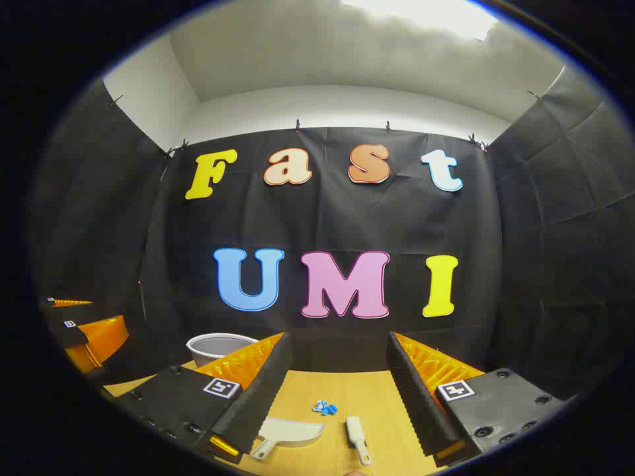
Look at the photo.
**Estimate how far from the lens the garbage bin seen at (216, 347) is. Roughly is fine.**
It's about 56 centimetres away.

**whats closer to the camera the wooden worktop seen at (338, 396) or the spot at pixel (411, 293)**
The wooden worktop seen at (338, 396), by the look of it.

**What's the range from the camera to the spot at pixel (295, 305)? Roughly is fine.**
I'd say 78 centimetres.

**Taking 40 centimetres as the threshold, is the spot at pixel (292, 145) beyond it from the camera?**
Yep.

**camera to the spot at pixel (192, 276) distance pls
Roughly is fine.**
Approximately 84 centimetres.

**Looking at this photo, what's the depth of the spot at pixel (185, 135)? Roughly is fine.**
126 centimetres.

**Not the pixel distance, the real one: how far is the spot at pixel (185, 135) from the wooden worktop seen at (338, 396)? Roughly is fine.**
Best guess: 206 centimetres.

